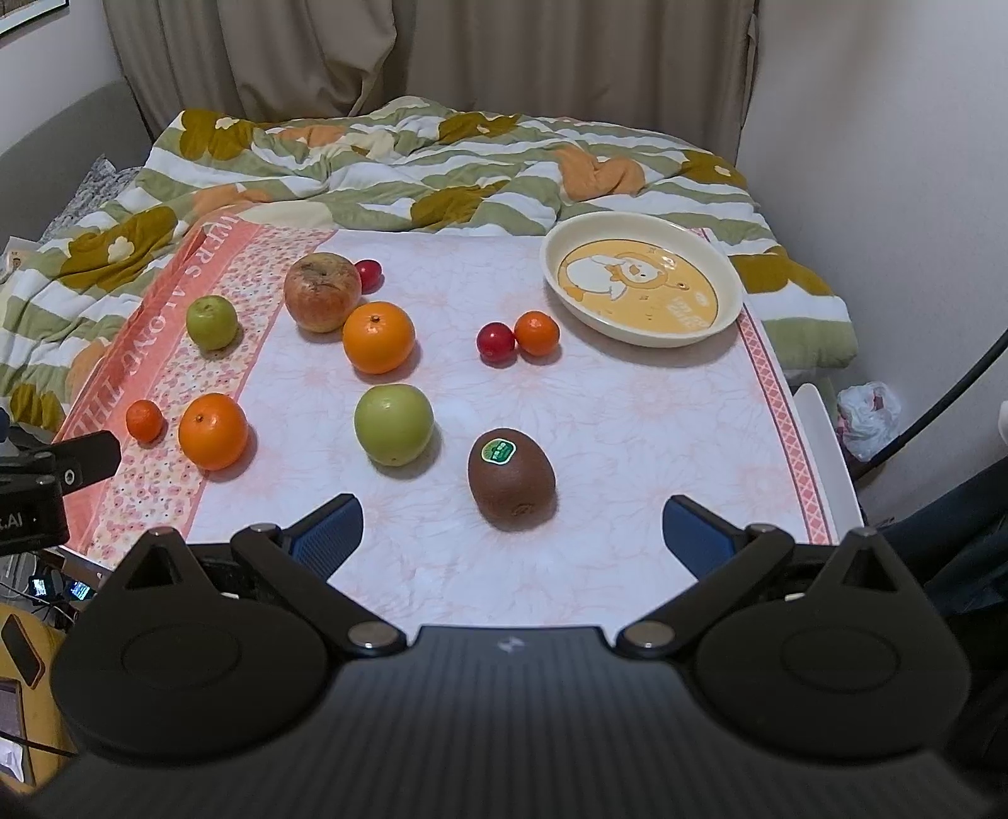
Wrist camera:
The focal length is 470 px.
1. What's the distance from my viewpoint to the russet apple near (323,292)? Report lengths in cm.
36cm
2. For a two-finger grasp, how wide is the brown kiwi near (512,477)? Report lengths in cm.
5cm
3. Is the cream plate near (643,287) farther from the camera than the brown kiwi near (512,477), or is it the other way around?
the cream plate
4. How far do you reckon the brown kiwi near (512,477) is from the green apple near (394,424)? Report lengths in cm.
8cm
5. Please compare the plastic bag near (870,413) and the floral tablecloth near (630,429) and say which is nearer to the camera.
the floral tablecloth
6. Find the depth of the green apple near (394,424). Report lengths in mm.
294mm
